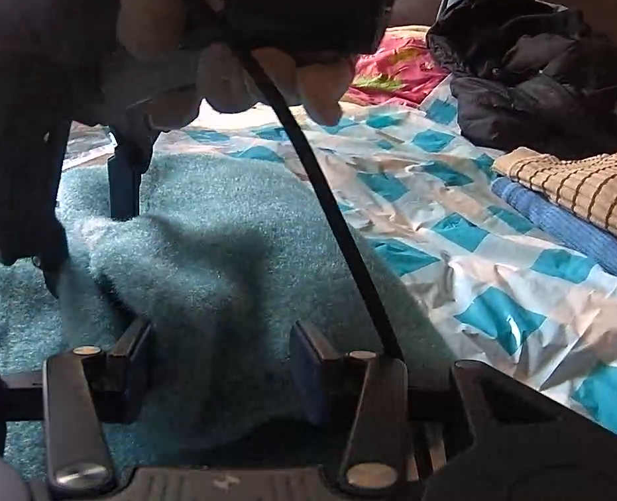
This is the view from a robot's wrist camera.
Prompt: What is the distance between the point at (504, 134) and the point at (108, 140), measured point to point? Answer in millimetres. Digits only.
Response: 593

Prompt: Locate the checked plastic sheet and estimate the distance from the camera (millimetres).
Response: (520, 285), 373 millimeters

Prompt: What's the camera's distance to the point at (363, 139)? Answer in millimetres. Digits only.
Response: 698

